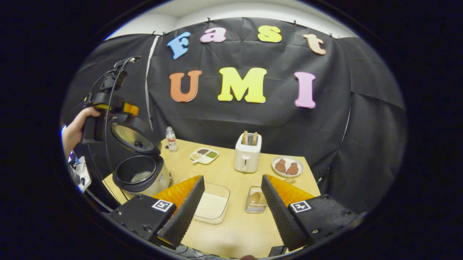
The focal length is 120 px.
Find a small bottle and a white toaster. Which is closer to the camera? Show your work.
Small bottle: pixel (169, 132), depth ≈ 70.5 cm
White toaster: pixel (246, 152), depth ≈ 54.9 cm
Comparison: 54.9 < 70.5
Closer: white toaster
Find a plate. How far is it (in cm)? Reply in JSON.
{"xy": [290, 159], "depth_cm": 67.7}
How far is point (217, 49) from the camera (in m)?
0.737
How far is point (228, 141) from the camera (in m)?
0.954
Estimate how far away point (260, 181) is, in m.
0.523
